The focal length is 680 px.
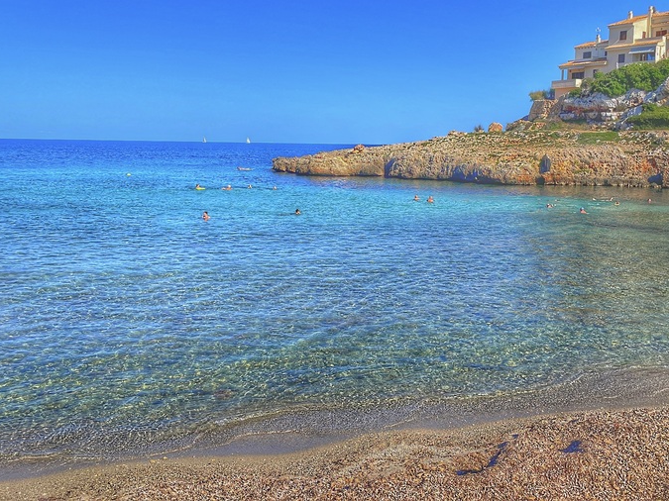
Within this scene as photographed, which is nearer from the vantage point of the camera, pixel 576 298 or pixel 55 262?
pixel 576 298

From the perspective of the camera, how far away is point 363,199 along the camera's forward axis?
4806cm

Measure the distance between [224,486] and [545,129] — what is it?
64.0 metres

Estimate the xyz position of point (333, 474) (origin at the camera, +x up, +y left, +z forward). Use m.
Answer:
(-3.23, 0.01, 9.75)

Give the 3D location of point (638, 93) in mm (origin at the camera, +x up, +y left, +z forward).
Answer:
(15684, -30350, 65768)

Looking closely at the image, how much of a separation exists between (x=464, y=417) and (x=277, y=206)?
33389 mm

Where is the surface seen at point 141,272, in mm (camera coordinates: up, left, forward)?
(-748, 6464, 23126)

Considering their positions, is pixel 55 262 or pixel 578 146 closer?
pixel 55 262

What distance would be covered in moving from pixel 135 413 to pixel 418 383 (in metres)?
5.24

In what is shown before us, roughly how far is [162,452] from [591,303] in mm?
13136

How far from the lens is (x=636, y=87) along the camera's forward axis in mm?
66145

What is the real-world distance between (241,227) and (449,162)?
33.4m

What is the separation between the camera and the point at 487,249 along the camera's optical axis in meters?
28.2

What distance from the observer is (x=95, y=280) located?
71.5 feet

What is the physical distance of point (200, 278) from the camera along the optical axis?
72.8 ft

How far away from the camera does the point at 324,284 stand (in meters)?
21.4

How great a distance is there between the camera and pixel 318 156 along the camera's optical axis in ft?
245

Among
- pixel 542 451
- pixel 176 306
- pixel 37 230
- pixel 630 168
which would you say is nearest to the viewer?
pixel 542 451

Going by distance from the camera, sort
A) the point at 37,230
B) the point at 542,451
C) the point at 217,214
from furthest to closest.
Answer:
the point at 217,214 > the point at 37,230 > the point at 542,451

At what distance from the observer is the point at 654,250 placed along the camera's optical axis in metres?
27.3

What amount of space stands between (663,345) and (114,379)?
12015mm

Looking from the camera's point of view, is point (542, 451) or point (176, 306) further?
point (176, 306)

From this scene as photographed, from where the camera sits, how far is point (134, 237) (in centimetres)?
3095
